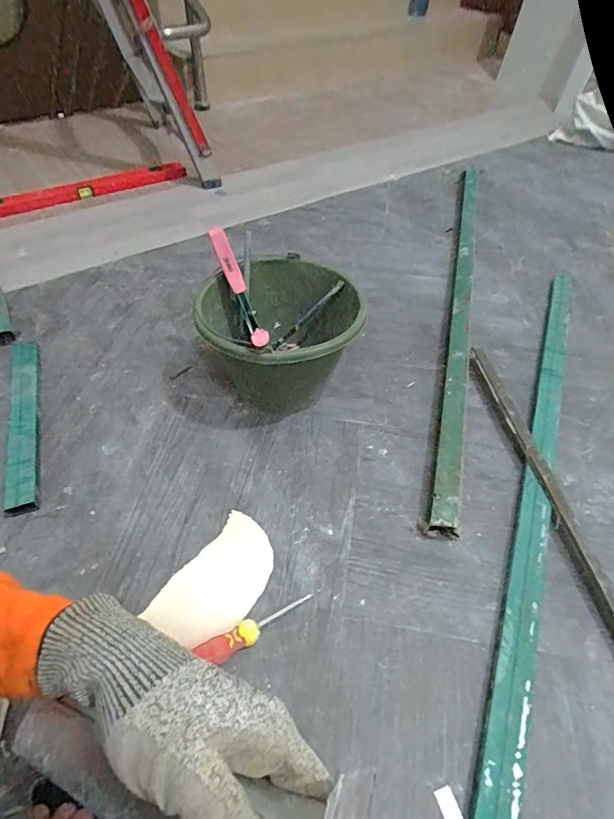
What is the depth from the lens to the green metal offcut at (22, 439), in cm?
72.5
